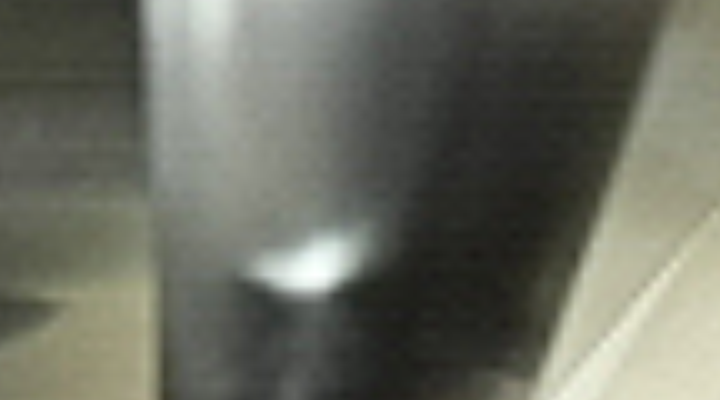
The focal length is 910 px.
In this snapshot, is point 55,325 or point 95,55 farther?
point 55,325

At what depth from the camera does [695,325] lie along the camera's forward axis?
3.191 feet

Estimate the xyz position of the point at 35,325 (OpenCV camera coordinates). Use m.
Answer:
(-0.050, 0.019, 0.140)

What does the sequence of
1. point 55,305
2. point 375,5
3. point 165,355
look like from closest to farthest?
1. point 375,5
2. point 165,355
3. point 55,305

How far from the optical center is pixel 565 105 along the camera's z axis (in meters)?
0.070

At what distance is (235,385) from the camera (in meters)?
0.078

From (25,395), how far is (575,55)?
0.118m

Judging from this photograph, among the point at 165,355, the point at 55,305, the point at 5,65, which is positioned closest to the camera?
the point at 165,355

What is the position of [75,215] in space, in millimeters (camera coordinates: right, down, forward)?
(-40, 2, 129)

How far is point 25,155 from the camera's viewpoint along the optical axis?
0.116 metres

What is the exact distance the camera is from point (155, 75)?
70mm

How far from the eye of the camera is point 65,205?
0.126m

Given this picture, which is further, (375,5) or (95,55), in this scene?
(95,55)

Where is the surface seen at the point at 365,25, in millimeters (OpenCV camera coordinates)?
(0, -12, 59)

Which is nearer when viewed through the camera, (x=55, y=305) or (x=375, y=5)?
(x=375, y=5)

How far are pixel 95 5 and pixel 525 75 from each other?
6.4 cm

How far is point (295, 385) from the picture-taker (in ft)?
0.252

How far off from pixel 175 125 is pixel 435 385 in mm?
33

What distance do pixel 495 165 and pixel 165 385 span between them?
37 mm

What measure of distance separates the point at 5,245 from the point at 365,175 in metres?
0.077

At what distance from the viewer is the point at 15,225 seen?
0.123 meters

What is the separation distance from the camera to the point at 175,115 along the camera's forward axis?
68mm

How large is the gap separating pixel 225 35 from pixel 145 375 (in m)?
0.120
